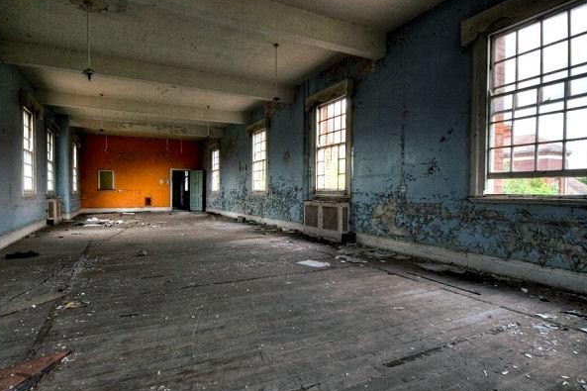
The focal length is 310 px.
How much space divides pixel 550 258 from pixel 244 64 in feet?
18.7

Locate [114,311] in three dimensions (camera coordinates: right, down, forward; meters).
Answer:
(-1.45, 0.93, 2.43)

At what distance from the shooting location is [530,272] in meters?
3.41

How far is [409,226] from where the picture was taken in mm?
4788

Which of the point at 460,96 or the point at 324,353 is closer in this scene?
the point at 324,353

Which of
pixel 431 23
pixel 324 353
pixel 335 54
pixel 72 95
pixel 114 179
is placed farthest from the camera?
pixel 114 179

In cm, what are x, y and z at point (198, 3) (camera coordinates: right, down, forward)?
(-114, -229, 361)

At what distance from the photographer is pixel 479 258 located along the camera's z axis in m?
3.85

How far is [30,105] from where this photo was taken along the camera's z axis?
20.6 feet

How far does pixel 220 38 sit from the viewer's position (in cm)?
508

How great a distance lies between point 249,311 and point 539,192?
3477mm

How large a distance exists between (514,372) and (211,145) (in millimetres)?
12958

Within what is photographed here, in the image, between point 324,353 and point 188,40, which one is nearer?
point 324,353

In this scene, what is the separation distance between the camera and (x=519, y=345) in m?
2.06

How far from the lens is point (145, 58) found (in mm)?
5839

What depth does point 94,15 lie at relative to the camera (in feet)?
14.1

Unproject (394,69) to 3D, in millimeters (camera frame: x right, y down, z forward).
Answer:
(1583, -1992, 5010)

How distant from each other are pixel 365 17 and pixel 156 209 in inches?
489

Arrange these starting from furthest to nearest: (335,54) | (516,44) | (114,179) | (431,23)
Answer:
(114,179) > (335,54) > (431,23) > (516,44)

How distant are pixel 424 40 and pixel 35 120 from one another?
8.28 metres

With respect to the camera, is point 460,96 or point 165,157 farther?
point 165,157

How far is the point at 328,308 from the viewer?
8.54 feet

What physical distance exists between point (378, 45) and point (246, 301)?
446cm
